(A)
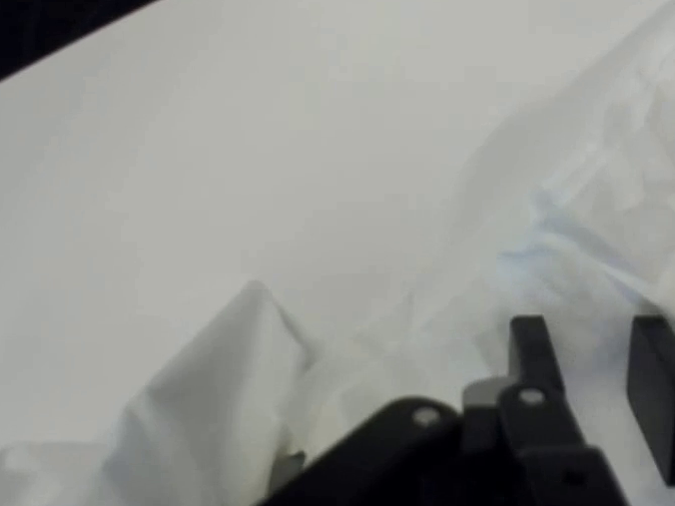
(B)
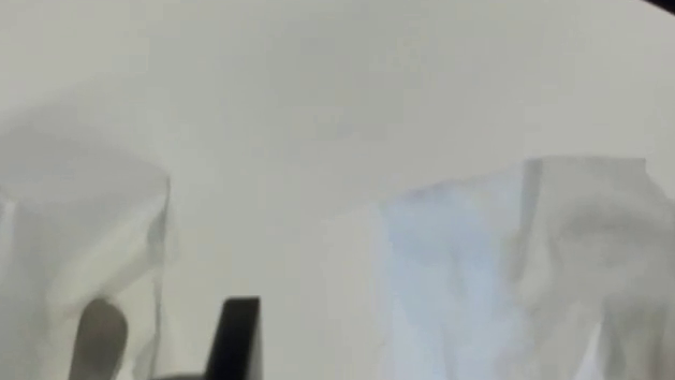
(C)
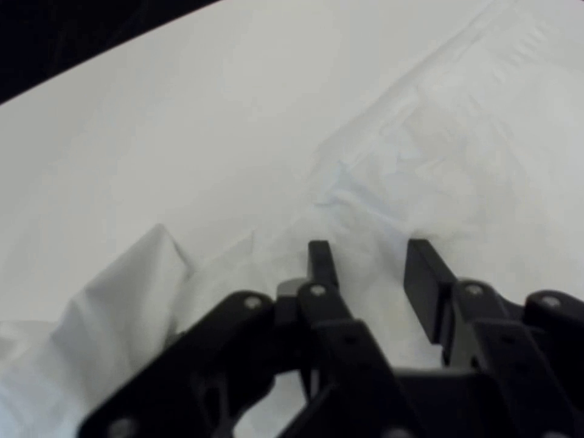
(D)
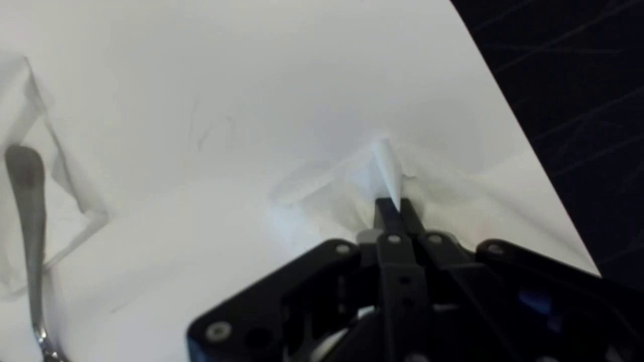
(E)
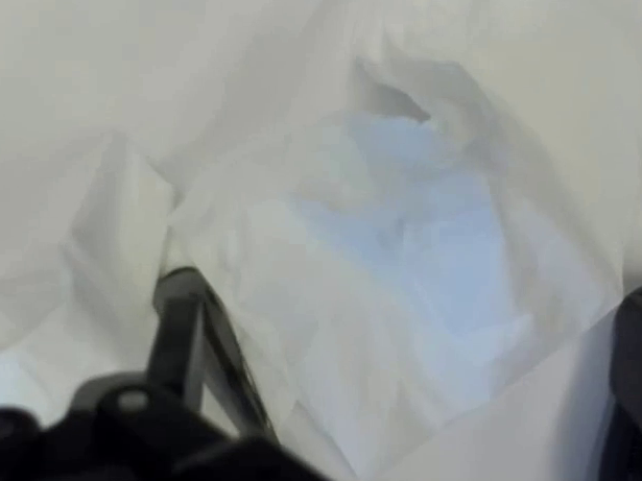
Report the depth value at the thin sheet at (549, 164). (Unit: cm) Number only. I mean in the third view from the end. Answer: 18.5
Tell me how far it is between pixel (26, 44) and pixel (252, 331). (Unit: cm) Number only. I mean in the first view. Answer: 97.6
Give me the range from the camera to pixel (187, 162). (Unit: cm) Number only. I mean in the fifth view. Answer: 23.0
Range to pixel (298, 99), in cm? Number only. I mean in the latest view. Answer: 23.5
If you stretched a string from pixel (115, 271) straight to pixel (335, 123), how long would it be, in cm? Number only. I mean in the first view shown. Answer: 6.7
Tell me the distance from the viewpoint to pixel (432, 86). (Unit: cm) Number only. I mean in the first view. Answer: 19.2
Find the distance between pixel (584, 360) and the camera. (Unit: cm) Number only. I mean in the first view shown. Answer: 17.3
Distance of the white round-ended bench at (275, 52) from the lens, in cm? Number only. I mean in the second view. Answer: 23.7
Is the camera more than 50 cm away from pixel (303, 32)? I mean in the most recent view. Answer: no
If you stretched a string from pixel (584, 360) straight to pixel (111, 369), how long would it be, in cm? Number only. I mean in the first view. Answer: 11.8
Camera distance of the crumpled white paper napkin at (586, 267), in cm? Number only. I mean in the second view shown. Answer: 16.4
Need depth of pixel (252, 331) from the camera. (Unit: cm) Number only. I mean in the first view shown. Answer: 17.9
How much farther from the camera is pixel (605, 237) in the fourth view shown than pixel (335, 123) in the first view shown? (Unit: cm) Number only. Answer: 70.1
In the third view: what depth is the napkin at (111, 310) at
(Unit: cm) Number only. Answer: 14.7
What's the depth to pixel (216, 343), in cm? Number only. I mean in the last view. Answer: 22.8
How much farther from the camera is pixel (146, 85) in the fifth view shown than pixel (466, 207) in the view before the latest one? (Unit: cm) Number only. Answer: 4.8
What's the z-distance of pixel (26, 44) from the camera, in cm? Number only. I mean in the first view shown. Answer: 103.5
